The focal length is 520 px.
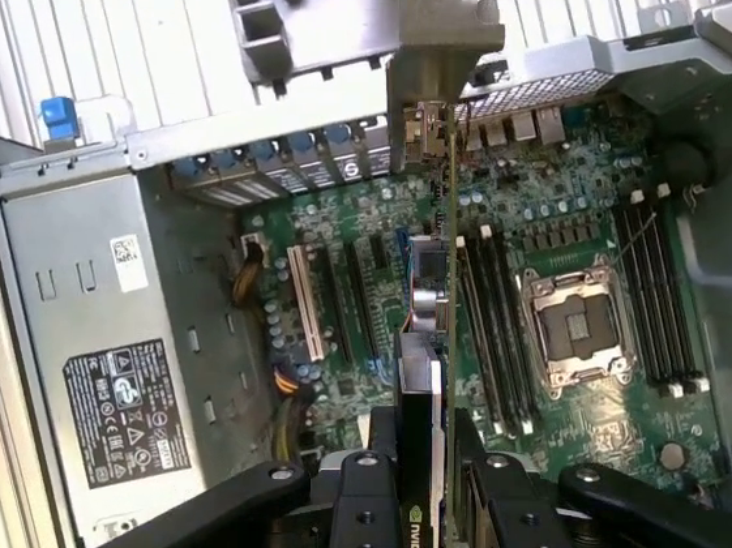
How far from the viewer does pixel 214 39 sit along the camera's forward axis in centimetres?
40.9

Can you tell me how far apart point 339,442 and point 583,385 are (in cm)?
19.0

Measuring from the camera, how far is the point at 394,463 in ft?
0.396

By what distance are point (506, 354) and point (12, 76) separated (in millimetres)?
447

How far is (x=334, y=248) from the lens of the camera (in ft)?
1.278

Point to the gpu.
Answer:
[449, 325]

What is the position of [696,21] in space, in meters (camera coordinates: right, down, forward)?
(0.163, -0.125, 0.244)

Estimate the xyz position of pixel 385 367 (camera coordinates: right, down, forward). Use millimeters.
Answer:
(15, 69, 386)

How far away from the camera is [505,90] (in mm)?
241

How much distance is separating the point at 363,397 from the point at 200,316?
6.02 inches

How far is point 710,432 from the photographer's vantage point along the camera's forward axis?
0.384 m

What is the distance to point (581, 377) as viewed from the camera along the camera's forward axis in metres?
0.384

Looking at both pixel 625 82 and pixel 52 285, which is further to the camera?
pixel 625 82

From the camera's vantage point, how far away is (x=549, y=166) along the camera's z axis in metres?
0.381

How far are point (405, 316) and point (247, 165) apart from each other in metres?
0.171

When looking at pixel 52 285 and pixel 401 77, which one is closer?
pixel 401 77

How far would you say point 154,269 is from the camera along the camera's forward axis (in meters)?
0.249

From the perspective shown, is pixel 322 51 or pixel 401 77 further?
pixel 322 51
